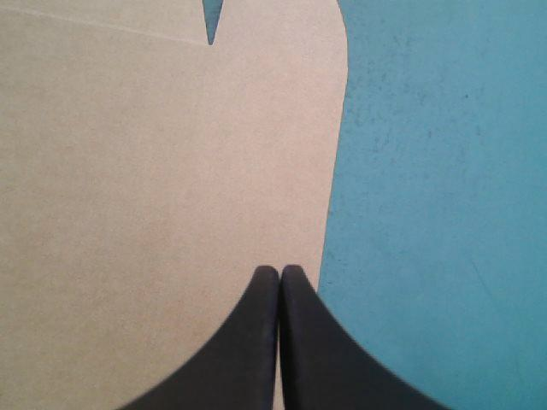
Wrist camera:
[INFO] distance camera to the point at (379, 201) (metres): 0.299
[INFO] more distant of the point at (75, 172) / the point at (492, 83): point at (492, 83)
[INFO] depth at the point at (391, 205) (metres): 0.299
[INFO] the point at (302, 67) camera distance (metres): 0.310
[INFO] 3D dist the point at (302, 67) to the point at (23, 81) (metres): 0.190
